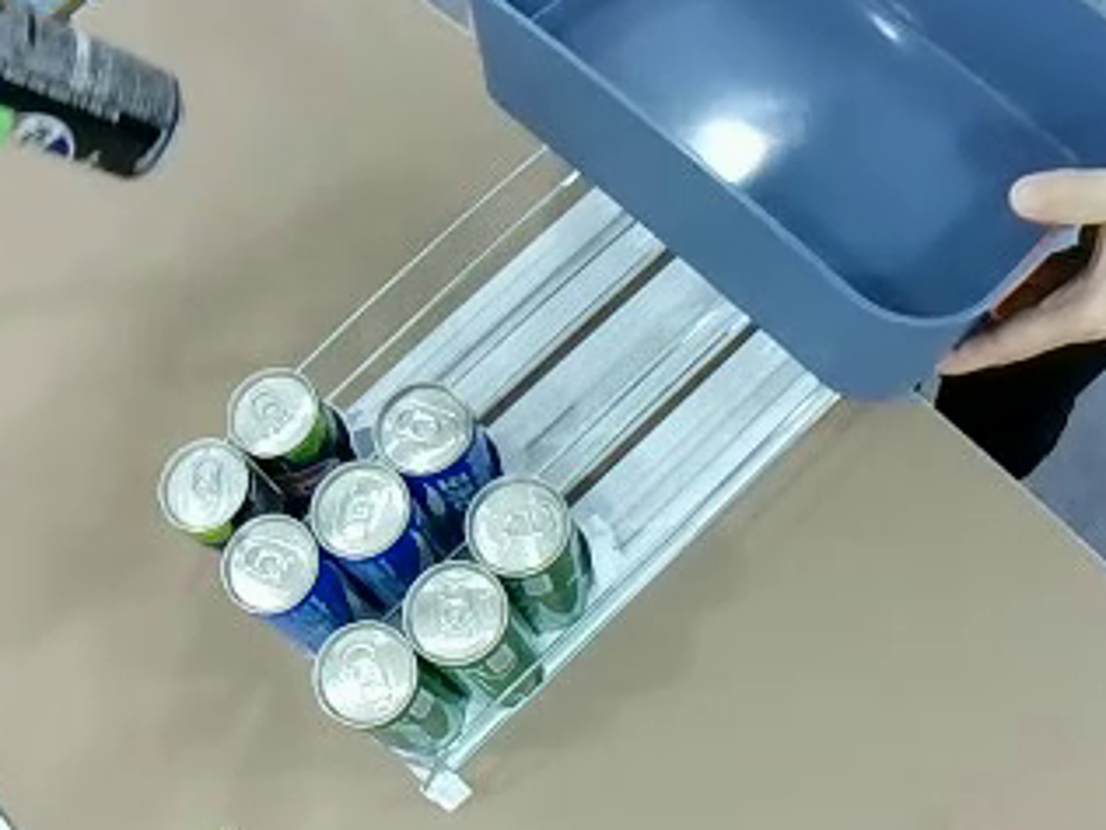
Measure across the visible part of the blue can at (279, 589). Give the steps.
True size ≈ 4.6 cm
Opposite edges: (252, 612), (322, 554)
Size in pixels = √((322 − 252)² + (612 − 554)²) = 91 px
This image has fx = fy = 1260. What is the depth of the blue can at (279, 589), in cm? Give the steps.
Depth = focal length × true size / size in pixels = 1260 × 4.6 / 91 = 63.7 cm
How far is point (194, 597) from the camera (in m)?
0.772
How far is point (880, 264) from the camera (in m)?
0.560
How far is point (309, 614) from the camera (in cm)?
62.8
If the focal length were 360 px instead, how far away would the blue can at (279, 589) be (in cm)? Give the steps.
Depth = focal length × true size / size in pixels = 360 × 4.6 / 91 = 18.2 cm
